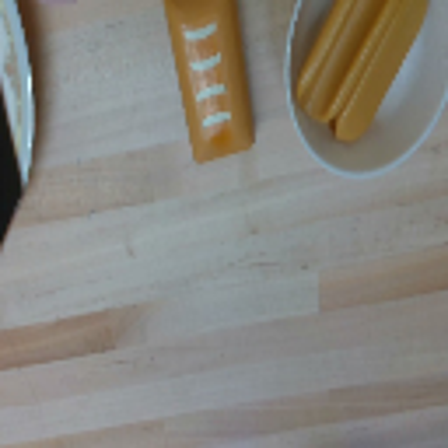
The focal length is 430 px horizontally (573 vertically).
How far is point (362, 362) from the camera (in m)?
0.393
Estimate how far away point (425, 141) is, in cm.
32.5
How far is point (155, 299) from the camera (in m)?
0.371
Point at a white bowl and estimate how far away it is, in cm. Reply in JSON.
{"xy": [407, 110], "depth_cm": 31.4}
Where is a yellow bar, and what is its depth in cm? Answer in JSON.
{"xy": [211, 75], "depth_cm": 29.1}
